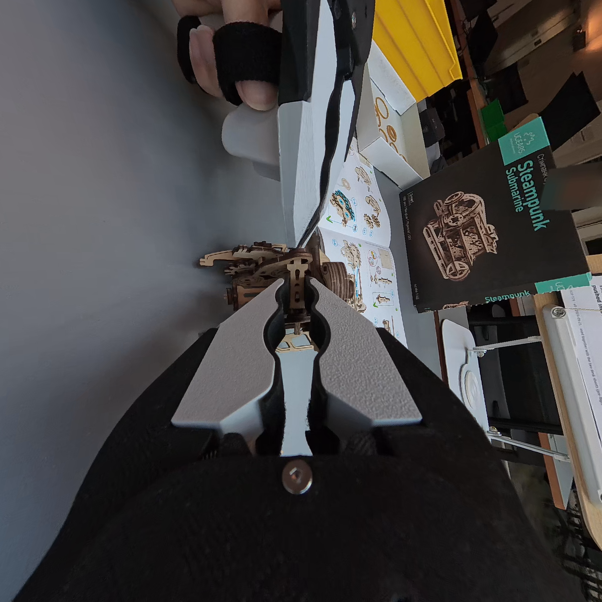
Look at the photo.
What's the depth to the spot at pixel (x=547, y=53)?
157.0 in.

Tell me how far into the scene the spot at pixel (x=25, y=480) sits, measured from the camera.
3.9 in.

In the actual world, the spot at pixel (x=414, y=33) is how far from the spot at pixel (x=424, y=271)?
13.6 in.

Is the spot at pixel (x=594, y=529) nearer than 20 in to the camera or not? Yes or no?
Yes.

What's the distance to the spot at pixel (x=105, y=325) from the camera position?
4.9 in.

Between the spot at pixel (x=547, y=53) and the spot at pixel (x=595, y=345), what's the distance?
255.1 in.

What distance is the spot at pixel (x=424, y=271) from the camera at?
14.1 in.

